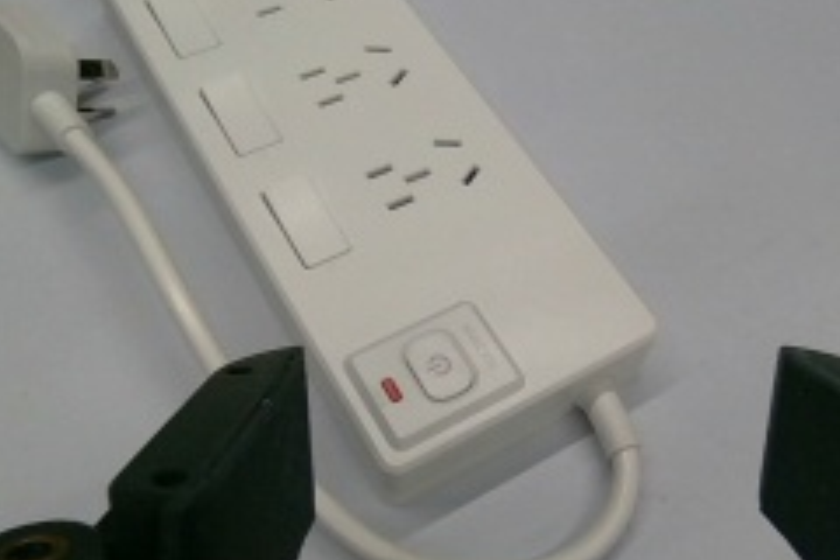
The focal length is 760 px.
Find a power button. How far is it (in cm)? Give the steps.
Pixel: (435, 358)
Endpoints: (421, 337), (458, 392)
Apparent size = sqrt((458 - 421)^2 + (392 - 337)^2) = 66 px
Real size ≈ 1.8 cm
Depth = focal length * real size / apparent size = 760 * 1.8 / 66 = 20.7 cm
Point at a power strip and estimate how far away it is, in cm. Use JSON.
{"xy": [470, 316], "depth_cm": 20.2}
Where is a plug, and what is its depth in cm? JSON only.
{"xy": [22, 64], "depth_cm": 21.3}
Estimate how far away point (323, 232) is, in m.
0.210
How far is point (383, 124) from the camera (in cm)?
23.0
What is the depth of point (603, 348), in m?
0.204
